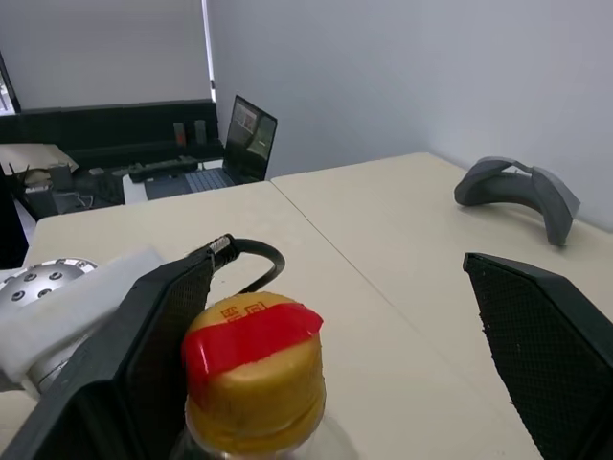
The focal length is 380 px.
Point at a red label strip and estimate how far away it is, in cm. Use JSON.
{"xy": [215, 349], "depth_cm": 7.2}
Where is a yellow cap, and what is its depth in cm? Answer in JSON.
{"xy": [261, 407], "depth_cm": 7.1}
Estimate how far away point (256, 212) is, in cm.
58.6
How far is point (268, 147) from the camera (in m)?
0.843
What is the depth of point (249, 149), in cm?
91.2
